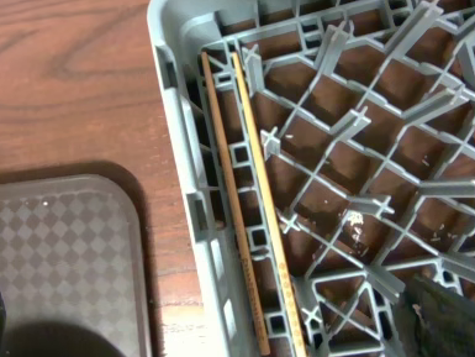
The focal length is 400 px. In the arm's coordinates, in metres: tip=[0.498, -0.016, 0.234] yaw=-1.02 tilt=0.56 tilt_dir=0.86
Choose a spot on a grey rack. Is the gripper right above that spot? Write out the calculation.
Grey rack: at (239, 3)
Going straight down, the gripper lands at: (249, 241)
Error right in the picture: about -0.002 m
Error up in the picture: about 0.169 m
Picture right, in the arm's axes = (cos(yaw), sin(yaw)) = (cos(-1.02), sin(-1.02)) = (0.523, -0.852)
Picture up, in the arm's axes = (-sin(yaw), cos(yaw)) = (0.852, 0.523)
Move = error right * picture right + error up * picture up = -0.002 * (0.523, -0.852) + 0.169 * (0.852, 0.523) = (0.143, 0.090) m
Goal = tip + move = (0.498, -0.016) + (0.143, 0.090) = (0.641, 0.074) m
Length of the move = sqrt(0.143^2 + 0.090^2) = 0.169 m
Lined up (within 0.02 m)? 0.169 >= 0.02, so no
